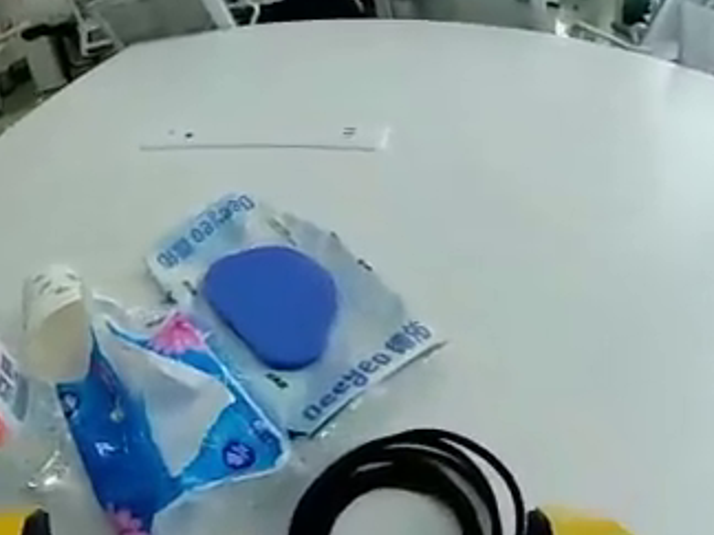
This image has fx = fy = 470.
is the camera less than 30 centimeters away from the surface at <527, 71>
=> No.
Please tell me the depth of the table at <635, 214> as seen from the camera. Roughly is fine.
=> Approx. 41 centimeters.
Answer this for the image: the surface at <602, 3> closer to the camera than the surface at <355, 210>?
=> No.
